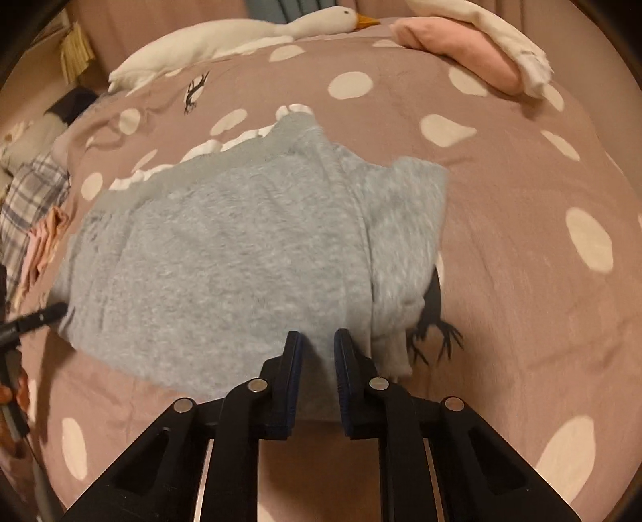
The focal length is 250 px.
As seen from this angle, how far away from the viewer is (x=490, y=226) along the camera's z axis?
0.143m

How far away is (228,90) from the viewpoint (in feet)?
1.104

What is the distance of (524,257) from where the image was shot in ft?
0.412

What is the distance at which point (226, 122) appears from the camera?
0.325 metres

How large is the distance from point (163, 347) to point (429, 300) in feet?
0.539

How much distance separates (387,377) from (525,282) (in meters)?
0.108

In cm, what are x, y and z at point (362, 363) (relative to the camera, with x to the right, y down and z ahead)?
(1.6, 3.4, 9.1)

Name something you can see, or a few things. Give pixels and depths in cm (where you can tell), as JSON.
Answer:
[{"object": "white plush goose", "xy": [225, 36]}, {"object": "grey garment", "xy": [225, 249], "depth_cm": 14.8}]

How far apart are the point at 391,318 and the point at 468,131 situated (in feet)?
0.768

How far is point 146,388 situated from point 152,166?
0.378 m

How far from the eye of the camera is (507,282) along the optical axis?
121 mm

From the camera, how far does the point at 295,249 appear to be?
138 mm

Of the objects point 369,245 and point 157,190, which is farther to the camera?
point 157,190

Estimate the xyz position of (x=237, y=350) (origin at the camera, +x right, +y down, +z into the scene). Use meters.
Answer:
(-0.044, 0.040, 0.123)

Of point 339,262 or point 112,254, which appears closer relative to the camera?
point 339,262

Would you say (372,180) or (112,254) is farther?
(112,254)

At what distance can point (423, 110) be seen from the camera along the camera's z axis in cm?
23.3

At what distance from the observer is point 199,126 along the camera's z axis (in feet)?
1.133
